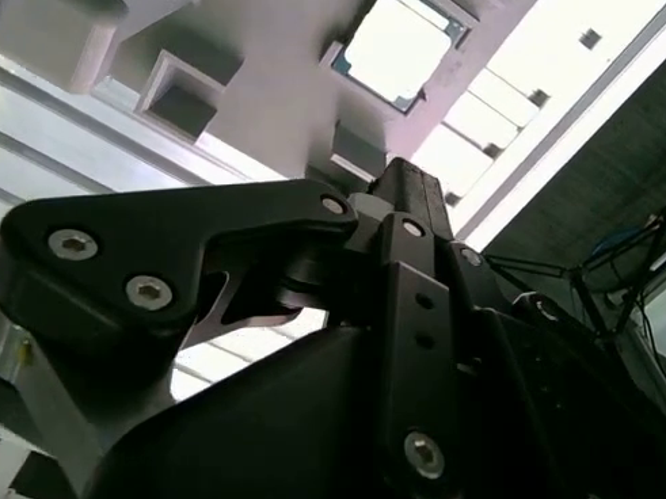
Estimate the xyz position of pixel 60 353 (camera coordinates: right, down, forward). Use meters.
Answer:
(-0.037, 0.014, 0.077)

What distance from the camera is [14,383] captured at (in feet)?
0.280

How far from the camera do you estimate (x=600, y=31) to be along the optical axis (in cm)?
26.8

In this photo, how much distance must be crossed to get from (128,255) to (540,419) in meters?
0.065

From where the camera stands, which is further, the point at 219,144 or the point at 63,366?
the point at 219,144

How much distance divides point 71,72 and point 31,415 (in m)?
0.108

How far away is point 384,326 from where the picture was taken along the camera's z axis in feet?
0.287

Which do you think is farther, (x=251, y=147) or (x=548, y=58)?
(x=251, y=147)

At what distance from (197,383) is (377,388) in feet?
1.296

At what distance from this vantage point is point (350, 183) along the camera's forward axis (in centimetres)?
32.3

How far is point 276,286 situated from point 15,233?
0.050 m

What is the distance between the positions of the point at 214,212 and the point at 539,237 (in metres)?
1.329

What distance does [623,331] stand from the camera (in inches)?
41.66

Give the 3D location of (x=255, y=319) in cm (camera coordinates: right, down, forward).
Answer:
(-1.6, 1.4, 11.2)

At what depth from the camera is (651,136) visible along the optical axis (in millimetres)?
1139

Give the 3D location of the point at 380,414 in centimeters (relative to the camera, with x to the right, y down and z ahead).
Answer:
(0.6, 2.1, 7.0)

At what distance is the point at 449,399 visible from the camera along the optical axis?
0.253ft

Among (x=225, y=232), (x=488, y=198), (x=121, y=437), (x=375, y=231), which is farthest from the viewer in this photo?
(x=488, y=198)

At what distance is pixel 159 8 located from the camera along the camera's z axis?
0.725 feet

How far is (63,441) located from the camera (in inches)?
2.96

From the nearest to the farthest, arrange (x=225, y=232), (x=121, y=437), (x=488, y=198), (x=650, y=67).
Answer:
(x=121, y=437) → (x=225, y=232) → (x=650, y=67) → (x=488, y=198)

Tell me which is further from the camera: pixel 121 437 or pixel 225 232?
pixel 225 232

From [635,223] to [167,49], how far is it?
51.58 inches
